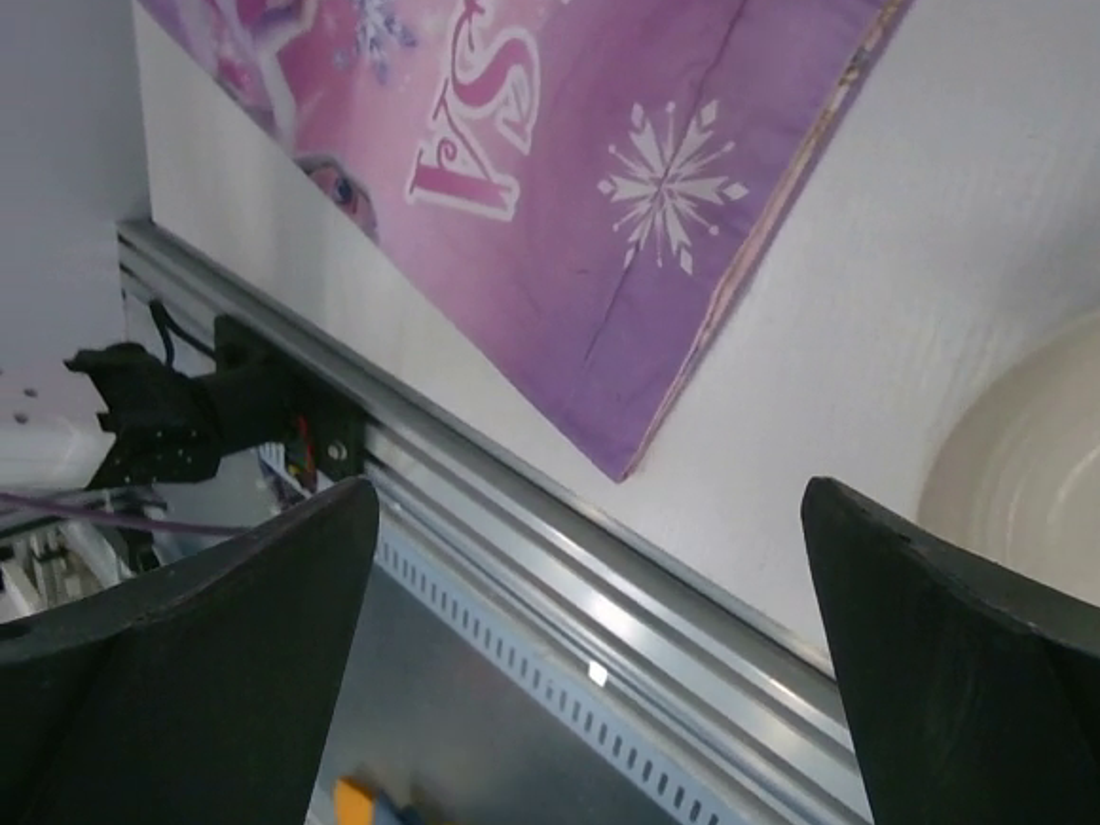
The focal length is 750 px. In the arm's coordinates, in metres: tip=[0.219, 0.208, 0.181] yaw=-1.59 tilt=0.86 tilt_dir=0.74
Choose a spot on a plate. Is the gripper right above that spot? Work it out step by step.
Plate: pixel (1072, 476)
Where the gripper would land: (874, 342)
Error right in the picture ≈ 0.071 m
Error up in the picture ≈ -0.035 m
Picture right, in the arm's axes = (cos(yaw), sin(yaw)) = (cos(-1.59), sin(-1.59)) = (-0.019, -1.000)
Picture up, in the arm's axes = (-sin(yaw), cos(yaw)) = (1.000, -0.019)
Move = error right × picture right + error up × picture up = 0.071 × (-0.019, -1.000) + (-0.035) × (1.000, -0.019) = (-0.036, -0.070) m
Goal = tip + move = (0.219, 0.208) + (-0.036, -0.070) = (0.183, 0.138) m
Distance to move = √((-0.036)² + (-0.070)²) = 0.079 m
Lined up (within 0.02 m)? 0.079 ≥ 0.02, so no
